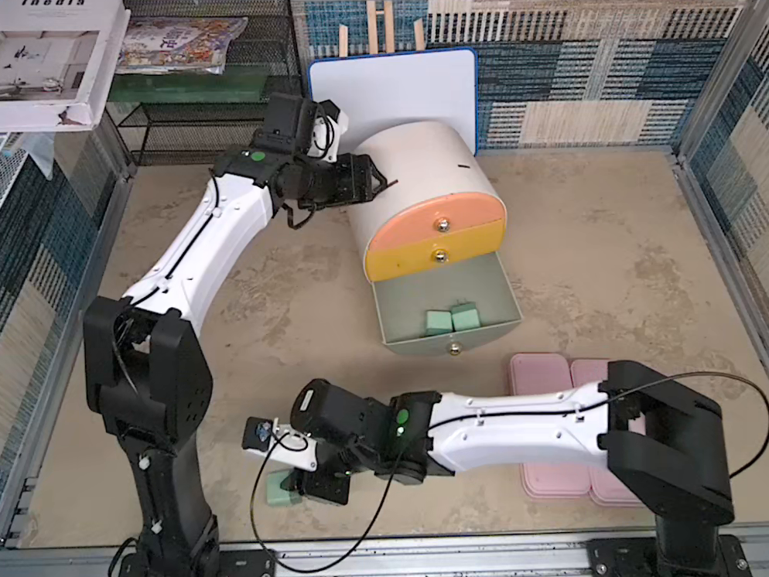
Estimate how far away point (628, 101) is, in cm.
118.3
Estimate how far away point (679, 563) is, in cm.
62.9
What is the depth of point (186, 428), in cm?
52.0
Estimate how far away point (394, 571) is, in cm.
77.5
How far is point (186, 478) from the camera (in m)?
0.59
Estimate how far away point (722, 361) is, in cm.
94.0
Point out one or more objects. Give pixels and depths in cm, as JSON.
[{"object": "colourful snack bag", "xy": [186, 44], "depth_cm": 85.4}, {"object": "blue framed whiteboard", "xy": [439, 87], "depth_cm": 106.9}, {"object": "white magazine book", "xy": [40, 59], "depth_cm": 76.4}, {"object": "black wire shelf", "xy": [200, 74], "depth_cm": 83.0}]
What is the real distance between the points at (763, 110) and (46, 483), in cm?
128.8
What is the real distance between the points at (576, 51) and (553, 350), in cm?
55.0
